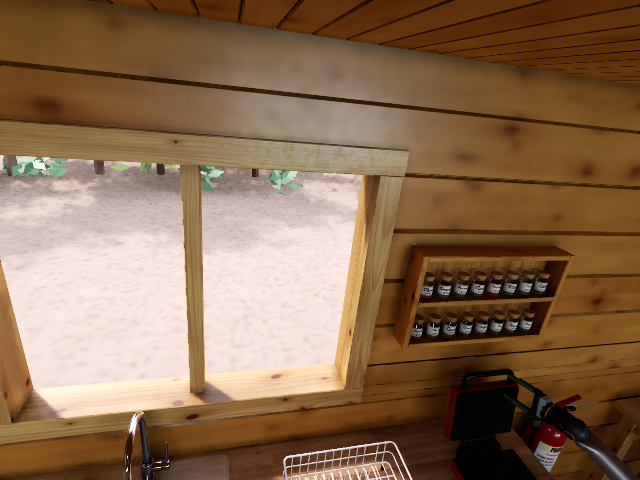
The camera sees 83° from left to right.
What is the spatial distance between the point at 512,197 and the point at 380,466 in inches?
43.56

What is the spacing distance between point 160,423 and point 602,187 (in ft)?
5.847

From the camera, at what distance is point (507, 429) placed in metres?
1.443

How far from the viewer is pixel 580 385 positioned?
5.780 ft

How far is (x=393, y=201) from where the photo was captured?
111.0 centimetres

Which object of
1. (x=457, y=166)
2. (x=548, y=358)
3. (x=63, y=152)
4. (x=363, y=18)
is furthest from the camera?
(x=548, y=358)

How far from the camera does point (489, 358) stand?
5.007 ft

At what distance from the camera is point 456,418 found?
136.2 centimetres

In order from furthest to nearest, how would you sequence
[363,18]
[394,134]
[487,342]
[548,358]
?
1. [548,358]
2. [487,342]
3. [394,134]
4. [363,18]

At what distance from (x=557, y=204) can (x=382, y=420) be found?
1.095m

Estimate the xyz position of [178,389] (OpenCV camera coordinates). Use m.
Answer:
(-0.511, 0.540, 1.295)

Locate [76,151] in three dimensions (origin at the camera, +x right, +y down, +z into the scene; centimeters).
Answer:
(-58.5, -21.3, 86.1)

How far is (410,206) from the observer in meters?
1.148

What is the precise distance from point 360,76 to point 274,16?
313mm

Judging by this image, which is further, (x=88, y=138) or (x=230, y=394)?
(x=230, y=394)

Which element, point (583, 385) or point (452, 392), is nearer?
point (452, 392)

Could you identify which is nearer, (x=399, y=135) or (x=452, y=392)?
(x=399, y=135)

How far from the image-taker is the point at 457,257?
115.5cm

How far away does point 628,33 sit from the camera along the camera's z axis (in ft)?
1.792

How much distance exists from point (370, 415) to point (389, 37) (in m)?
1.372

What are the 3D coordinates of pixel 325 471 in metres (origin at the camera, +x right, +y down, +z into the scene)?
(0.020, 0.842, 1.303)

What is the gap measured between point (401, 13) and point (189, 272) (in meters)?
0.883

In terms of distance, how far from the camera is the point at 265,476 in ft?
4.226
